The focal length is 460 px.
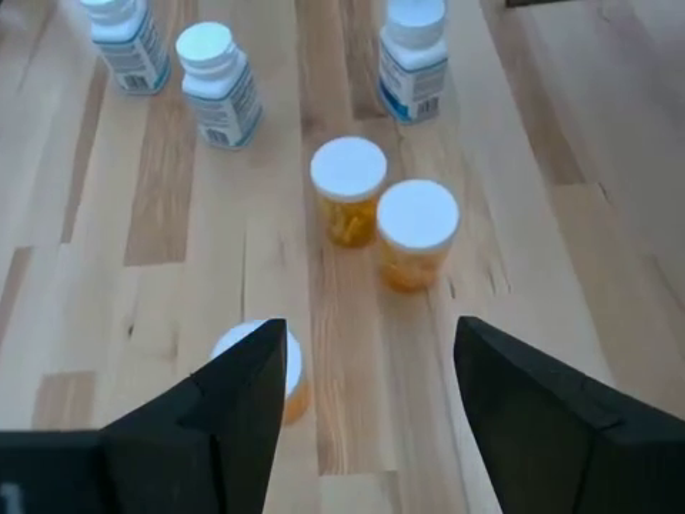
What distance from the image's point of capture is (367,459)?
262mm

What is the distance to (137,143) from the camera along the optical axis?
38.6 centimetres

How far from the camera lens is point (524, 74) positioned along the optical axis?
397 millimetres

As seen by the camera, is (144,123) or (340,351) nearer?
(340,351)

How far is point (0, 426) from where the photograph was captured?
281mm

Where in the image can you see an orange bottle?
(296, 400)

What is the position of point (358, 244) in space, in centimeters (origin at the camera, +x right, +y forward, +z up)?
(1.1, 32.4, 0.8)

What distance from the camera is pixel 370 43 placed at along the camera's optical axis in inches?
16.82

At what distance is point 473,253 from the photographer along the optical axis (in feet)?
1.048

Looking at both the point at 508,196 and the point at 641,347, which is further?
the point at 508,196

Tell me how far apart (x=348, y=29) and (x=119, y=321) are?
0.329 meters

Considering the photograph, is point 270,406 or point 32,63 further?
point 32,63

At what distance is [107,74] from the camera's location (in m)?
0.430

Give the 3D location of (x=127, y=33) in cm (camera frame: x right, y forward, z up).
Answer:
(-17.1, 36.4, 17.7)

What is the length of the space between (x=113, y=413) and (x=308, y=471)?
0.127m

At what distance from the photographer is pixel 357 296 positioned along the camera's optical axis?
310 mm

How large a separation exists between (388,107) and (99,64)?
0.284 m

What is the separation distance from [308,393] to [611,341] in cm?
18.6
